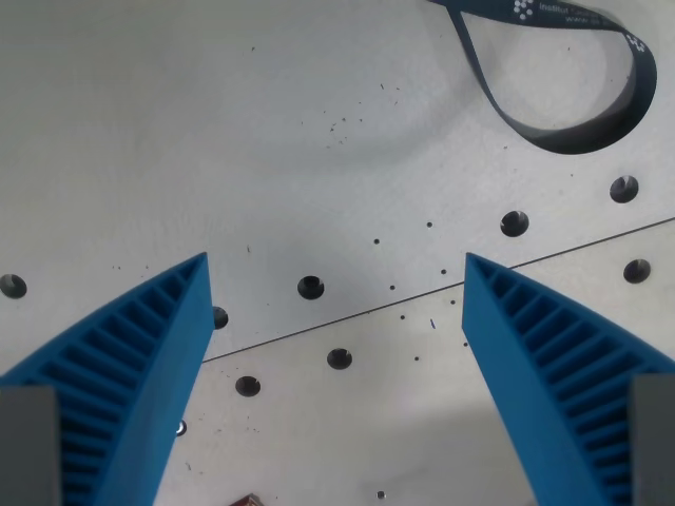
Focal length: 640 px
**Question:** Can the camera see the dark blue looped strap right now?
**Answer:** yes

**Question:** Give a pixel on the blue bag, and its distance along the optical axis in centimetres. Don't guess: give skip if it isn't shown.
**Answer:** skip

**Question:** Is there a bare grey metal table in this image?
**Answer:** yes

